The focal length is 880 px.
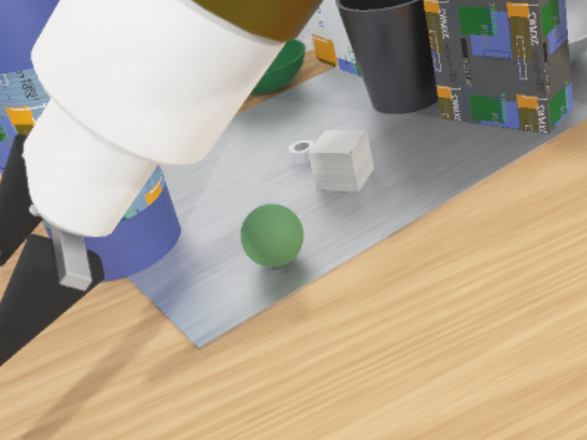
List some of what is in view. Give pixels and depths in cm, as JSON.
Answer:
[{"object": "box", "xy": [505, 24], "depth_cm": 59.5}, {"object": "cup", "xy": [390, 41], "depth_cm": 65.6}, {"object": "block", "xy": [342, 161], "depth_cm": 60.1}]

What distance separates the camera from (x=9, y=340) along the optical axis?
0.34m

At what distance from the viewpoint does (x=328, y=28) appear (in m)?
0.78

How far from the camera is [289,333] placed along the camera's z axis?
19.82 inches

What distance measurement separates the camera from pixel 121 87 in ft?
0.92

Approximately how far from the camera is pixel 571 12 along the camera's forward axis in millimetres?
737

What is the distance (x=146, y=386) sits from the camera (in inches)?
19.35

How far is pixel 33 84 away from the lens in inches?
20.07

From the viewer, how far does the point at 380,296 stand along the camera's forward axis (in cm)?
51.4
